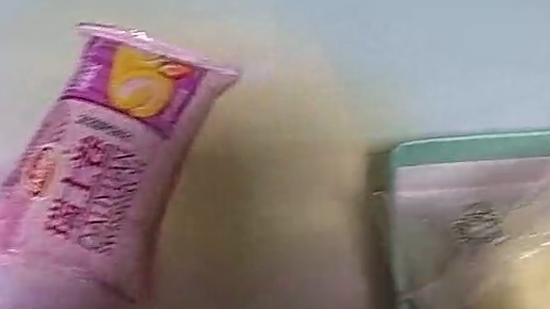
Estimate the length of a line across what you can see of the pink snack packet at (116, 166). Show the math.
True size ≈ 5.2 cm
Endpoints: (35, 131), (172, 191)
Apparent size = √((172 - 35)² + (191 - 131)²) = 150 px
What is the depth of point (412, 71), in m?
0.247
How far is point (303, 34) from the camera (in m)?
0.256
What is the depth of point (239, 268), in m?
0.197
